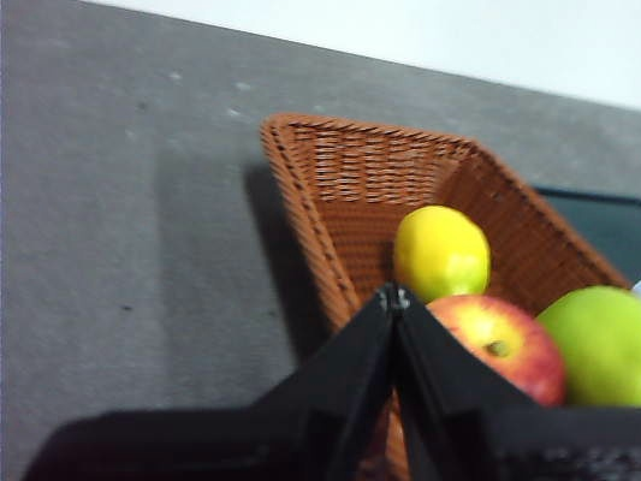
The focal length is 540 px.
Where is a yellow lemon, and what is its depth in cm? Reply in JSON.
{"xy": [441, 251], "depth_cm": 29.9}
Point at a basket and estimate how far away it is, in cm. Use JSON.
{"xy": [362, 179], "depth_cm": 42.0}
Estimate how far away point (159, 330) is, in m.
0.27
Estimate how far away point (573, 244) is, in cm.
36.0
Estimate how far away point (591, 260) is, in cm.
34.7
